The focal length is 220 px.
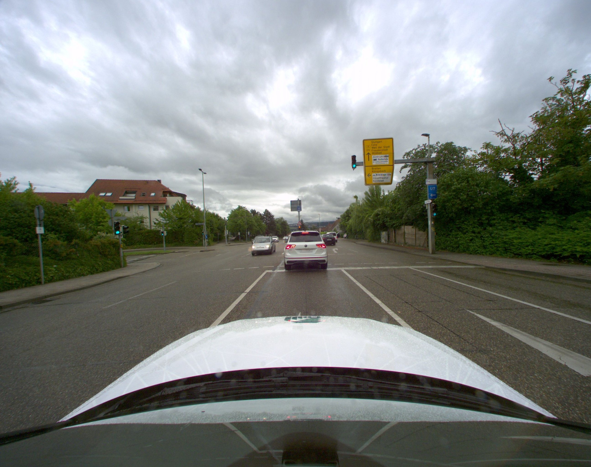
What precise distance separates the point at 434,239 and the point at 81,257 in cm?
2144

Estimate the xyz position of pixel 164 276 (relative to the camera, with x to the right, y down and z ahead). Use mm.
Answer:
(-5929, 1917, 9726)

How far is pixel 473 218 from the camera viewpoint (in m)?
13.1

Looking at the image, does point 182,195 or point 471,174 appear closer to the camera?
point 471,174

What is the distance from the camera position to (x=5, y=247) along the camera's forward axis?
7553 mm

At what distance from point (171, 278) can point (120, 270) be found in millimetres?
6132

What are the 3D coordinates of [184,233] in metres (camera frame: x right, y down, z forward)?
(-20.48, 0.27, 39.40)

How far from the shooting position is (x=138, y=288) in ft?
24.8

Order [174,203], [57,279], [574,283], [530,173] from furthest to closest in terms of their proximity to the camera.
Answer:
1. [174,203]
2. [530,173]
3. [57,279]
4. [574,283]

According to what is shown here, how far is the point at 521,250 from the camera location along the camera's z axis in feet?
35.5

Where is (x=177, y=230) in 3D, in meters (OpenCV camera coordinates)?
(-21.81, -0.29, 39.57)

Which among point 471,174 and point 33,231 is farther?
point 471,174

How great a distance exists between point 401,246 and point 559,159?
456 inches

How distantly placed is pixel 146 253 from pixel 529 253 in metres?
34.9

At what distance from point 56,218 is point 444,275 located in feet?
55.5

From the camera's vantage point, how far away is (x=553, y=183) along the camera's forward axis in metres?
10.1

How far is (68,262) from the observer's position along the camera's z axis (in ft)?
33.0

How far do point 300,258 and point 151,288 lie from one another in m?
5.12

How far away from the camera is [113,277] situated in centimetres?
996

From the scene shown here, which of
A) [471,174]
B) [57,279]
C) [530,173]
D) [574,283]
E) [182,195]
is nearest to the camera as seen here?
[574,283]

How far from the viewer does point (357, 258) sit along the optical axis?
12.6 metres

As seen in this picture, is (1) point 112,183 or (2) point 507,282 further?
(1) point 112,183

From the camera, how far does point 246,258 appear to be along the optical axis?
15.2m
